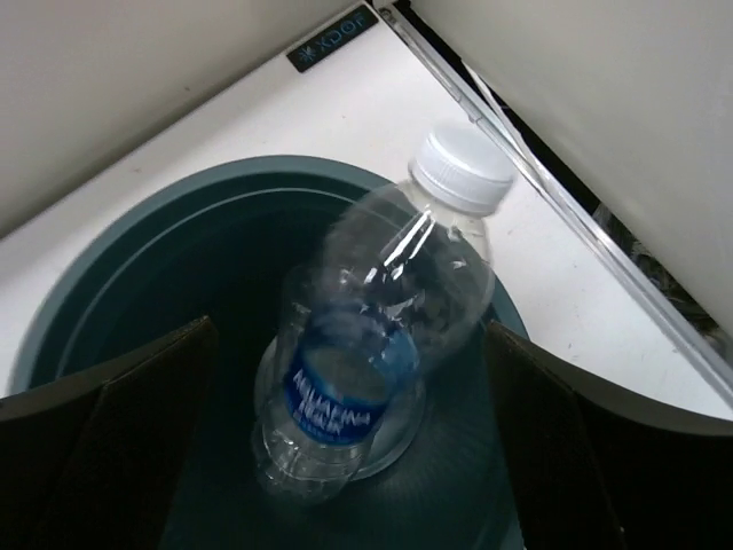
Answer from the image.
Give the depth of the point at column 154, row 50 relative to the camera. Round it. 0.43m
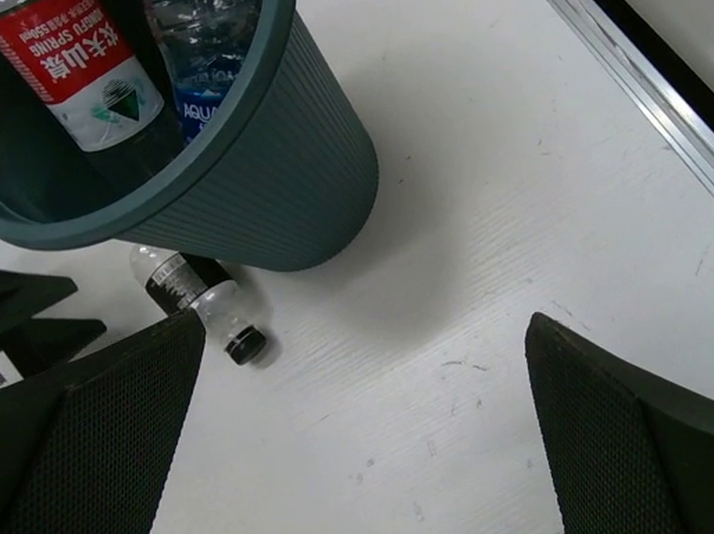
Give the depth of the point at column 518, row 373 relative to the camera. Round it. 0.41m
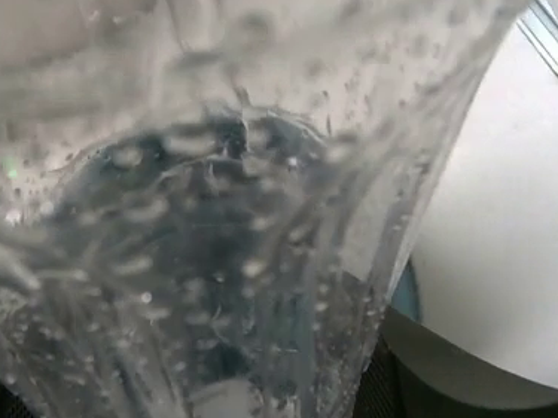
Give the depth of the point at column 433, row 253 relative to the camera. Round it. 0.52m
